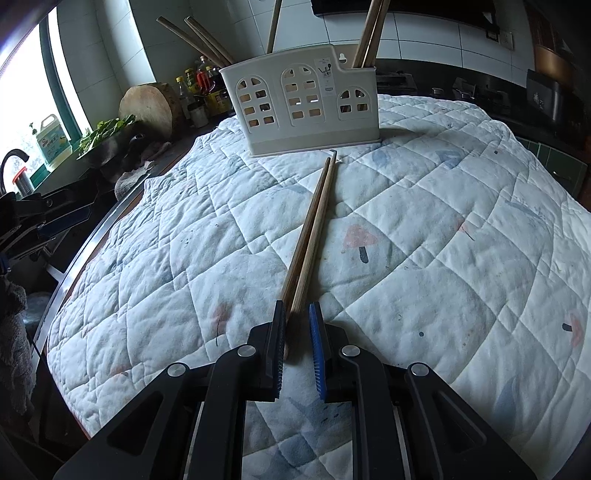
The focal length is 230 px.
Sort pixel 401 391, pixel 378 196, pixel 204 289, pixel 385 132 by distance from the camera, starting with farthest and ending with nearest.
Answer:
pixel 385 132 > pixel 378 196 > pixel 204 289 > pixel 401 391

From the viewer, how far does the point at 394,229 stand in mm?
164

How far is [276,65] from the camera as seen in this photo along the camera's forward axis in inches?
7.98

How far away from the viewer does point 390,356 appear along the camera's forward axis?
10.6cm

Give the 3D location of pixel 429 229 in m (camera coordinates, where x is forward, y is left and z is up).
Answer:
(0.156, -0.106, 0.018)

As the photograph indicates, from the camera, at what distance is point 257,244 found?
18.5 centimetres

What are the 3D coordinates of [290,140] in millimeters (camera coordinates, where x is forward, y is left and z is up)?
(284, 5, 152)

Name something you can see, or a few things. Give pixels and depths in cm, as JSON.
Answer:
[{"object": "holder", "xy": [299, 107], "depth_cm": 24.6}, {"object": "quilt", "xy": [443, 259], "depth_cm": 13.6}]

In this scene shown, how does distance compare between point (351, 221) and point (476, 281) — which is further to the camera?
point (351, 221)

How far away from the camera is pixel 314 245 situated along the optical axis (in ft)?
0.539

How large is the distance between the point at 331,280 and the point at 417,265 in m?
0.061

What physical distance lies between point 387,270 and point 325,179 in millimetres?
119

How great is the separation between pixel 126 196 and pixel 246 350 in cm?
59.2

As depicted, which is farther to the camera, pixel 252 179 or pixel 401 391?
pixel 252 179

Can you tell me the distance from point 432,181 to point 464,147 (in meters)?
0.135

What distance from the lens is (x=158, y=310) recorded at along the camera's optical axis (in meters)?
0.162

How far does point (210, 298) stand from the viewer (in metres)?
0.159

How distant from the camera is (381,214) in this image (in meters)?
0.178
